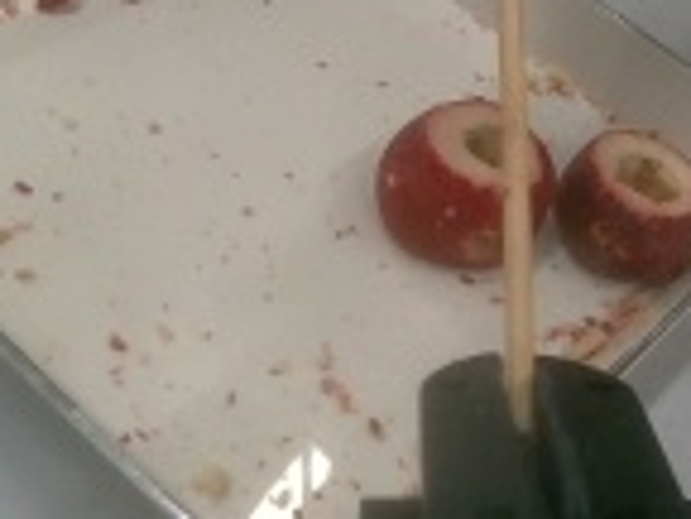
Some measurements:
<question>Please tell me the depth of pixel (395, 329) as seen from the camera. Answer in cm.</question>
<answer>approximately 18.1 cm</answer>
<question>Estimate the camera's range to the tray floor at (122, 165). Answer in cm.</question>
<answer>approximately 19.6 cm</answer>
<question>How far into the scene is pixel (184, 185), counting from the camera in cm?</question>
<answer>approximately 19.6 cm</answer>
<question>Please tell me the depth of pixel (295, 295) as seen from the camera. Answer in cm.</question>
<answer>approximately 18.3 cm</answer>
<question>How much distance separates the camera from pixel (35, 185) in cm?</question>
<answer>approximately 18.9 cm</answer>
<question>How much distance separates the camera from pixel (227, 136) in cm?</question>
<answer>approximately 20.6 cm</answer>
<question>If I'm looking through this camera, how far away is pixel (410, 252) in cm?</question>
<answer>approximately 19.4 cm</answer>
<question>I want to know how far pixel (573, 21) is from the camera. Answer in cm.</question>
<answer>approximately 23.5 cm</answer>
